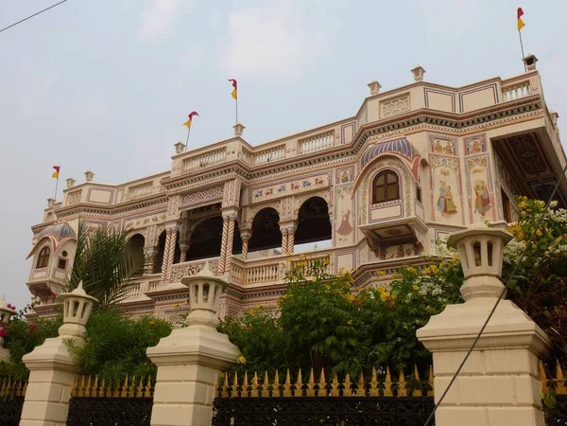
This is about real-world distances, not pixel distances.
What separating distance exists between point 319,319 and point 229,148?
539 inches

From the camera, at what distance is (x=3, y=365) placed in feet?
26.1

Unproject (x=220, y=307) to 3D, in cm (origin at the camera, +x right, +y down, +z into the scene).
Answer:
(-189, 282, 1608)

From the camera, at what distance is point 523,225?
231 inches

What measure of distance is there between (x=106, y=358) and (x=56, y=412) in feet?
3.20

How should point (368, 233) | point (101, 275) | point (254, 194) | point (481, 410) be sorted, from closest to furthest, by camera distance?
point (481, 410) → point (101, 275) → point (368, 233) → point (254, 194)

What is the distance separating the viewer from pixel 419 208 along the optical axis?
1419 cm

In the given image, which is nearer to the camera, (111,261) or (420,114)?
(111,261)

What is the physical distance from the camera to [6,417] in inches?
279

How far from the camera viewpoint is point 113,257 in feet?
29.3

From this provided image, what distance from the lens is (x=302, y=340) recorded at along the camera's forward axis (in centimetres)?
582

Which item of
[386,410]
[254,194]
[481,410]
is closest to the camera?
[481,410]

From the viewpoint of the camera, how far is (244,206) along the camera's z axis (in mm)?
18562

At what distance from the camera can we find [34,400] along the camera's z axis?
639 centimetres

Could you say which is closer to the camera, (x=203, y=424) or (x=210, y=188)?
(x=203, y=424)

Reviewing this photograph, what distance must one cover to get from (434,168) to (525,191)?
4583mm

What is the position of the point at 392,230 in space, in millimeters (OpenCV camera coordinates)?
(2925, 468, 14344)

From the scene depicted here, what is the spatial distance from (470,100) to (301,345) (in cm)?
1202

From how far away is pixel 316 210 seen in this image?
20.0 metres

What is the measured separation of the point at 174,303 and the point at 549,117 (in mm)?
12606

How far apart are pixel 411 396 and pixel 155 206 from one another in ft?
59.4

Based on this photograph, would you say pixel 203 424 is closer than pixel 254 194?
Yes

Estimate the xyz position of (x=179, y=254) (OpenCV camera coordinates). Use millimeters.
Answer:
(-4518, 1778, 23156)
